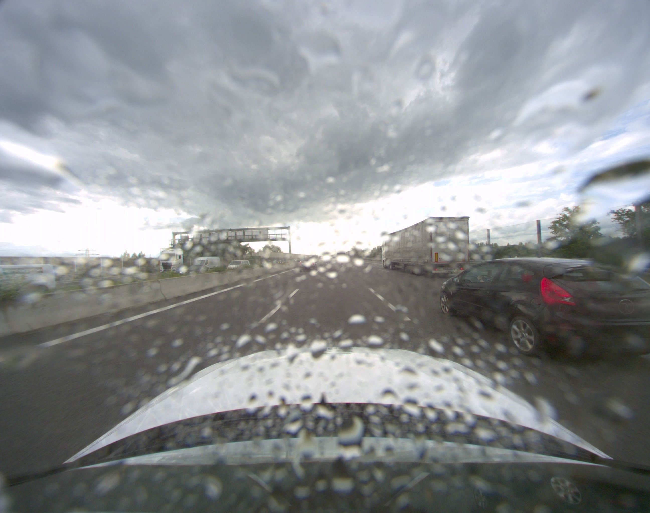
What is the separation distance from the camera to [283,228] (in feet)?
170

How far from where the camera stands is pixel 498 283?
4.26 meters

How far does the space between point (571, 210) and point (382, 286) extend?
35626mm

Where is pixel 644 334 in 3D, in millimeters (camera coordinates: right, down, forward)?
(3019, 751, 2333)

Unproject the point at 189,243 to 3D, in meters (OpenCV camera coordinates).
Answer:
(-29.37, -2.30, 50.87)

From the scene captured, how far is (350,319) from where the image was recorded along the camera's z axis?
5.85 metres

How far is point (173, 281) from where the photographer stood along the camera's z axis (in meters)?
10.2

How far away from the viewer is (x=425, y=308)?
6.91 metres

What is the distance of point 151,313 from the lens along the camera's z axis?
23.3 ft

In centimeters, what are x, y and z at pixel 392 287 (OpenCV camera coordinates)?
(298, 153, 1158)

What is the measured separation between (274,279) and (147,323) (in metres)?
12.0

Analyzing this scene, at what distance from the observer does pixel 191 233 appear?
5222 cm

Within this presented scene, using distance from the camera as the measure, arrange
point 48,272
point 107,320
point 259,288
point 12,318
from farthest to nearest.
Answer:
1. point 48,272
2. point 259,288
3. point 107,320
4. point 12,318

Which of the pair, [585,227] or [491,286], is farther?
[585,227]

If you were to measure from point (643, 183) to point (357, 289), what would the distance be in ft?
114

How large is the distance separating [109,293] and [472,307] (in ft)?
32.1

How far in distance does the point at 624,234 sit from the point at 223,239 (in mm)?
60778

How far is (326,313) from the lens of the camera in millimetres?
6493

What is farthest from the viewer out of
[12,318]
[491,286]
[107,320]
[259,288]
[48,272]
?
[48,272]

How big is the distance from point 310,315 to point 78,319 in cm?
585

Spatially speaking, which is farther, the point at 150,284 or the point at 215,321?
the point at 150,284

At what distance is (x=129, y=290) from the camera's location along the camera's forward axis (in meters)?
7.99

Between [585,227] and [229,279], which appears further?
[585,227]
